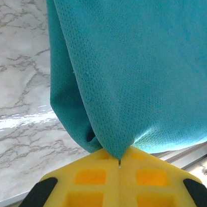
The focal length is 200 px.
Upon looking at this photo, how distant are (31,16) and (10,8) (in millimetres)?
12

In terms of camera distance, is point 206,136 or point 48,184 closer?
point 48,184

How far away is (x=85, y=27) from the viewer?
10.5 centimetres

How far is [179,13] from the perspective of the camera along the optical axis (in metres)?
0.17

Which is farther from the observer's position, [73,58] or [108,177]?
[73,58]

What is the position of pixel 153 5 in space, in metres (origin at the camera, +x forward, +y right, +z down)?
(0.154, 0.040, -0.079)

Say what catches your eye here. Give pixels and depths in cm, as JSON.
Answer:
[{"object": "teal cloth", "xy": [149, 67], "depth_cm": 13.4}]

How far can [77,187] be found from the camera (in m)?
0.06

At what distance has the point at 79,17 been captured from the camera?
10.5cm

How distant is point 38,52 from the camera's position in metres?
0.13

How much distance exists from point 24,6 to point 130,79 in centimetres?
7.9

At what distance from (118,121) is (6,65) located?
3.18 inches

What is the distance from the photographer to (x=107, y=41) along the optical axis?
0.12 m

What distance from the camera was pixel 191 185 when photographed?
60mm

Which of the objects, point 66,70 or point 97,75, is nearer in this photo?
point 97,75

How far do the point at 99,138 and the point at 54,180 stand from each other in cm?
3.0

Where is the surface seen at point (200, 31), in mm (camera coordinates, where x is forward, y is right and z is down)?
(189, 98, -73)

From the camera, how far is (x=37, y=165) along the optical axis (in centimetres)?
15.8
